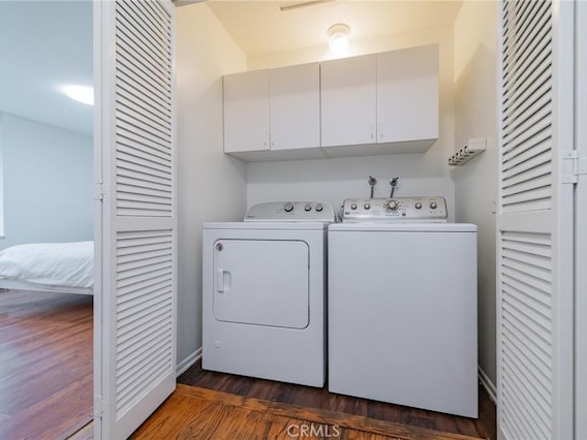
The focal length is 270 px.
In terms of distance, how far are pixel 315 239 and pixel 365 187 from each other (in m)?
0.93

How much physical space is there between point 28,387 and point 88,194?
14.6ft

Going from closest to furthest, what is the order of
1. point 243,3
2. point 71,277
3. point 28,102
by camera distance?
1. point 243,3
2. point 71,277
3. point 28,102

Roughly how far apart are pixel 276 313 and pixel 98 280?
0.90m

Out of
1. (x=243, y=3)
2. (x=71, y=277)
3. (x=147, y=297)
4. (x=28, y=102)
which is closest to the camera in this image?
(x=147, y=297)

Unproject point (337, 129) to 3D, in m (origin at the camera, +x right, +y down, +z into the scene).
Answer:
(0.32, -0.65, 1.95)

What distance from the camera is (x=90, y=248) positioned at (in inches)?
127

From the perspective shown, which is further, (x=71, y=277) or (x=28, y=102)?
(x=28, y=102)

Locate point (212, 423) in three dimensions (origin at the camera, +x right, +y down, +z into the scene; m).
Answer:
(-0.38, 0.97, 1.31)

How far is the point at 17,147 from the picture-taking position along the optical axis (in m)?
4.19

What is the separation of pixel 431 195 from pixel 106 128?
2093 mm

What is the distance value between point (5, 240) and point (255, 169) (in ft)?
13.6

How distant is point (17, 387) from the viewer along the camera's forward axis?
1655mm

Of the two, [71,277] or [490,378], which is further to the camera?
[71,277]

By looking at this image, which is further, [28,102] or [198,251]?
[28,102]

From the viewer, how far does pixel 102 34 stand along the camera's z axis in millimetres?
1105

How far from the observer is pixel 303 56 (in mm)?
2410

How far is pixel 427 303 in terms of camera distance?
1.34 metres

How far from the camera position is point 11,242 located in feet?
13.6

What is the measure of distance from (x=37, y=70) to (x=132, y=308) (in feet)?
10.5

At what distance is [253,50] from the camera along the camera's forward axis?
8.13 ft

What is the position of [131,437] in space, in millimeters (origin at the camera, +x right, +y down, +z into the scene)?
(-711, 962, 1231)

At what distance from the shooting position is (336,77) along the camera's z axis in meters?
1.94
